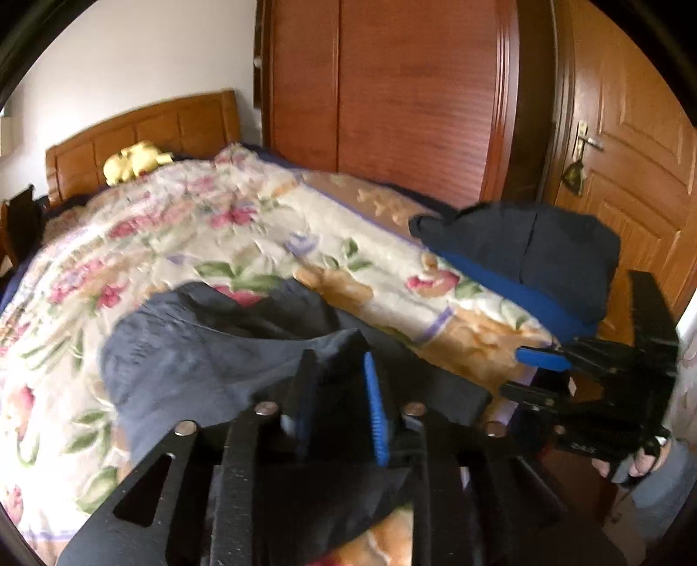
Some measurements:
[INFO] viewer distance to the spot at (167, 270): 48.4 centimetres.
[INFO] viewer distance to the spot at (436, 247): 46.1 centimetres.
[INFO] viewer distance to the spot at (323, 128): 101.8 centimetres.
